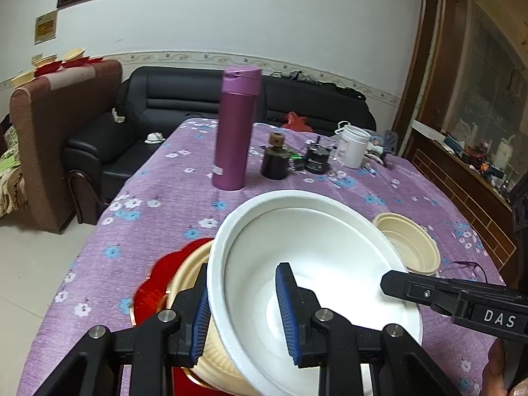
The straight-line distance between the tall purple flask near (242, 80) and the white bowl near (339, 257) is 30.5 centimetres.
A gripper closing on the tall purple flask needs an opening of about 6.0 centimetres.
